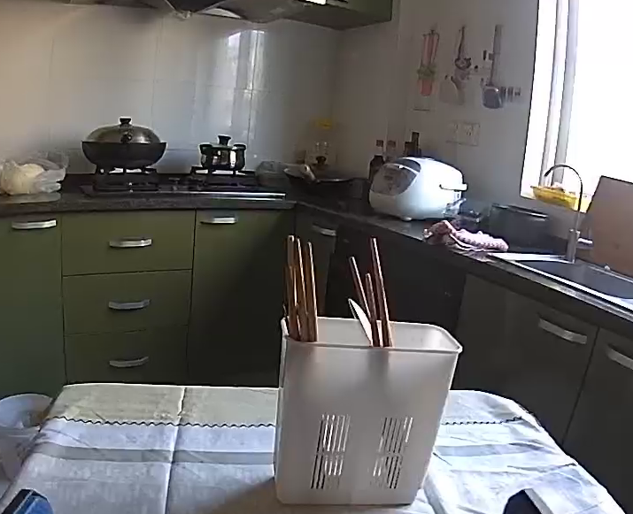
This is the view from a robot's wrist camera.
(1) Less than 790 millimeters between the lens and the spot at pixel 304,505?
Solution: yep
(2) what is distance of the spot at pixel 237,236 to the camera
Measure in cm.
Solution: about 195.5 centimeters
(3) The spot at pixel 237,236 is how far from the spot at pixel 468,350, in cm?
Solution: about 97.3 centimeters
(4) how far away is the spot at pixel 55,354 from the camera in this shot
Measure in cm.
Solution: about 170.9 centimeters
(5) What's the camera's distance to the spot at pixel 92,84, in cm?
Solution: about 205.8 centimeters
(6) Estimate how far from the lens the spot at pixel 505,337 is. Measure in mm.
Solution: about 1210 millimeters
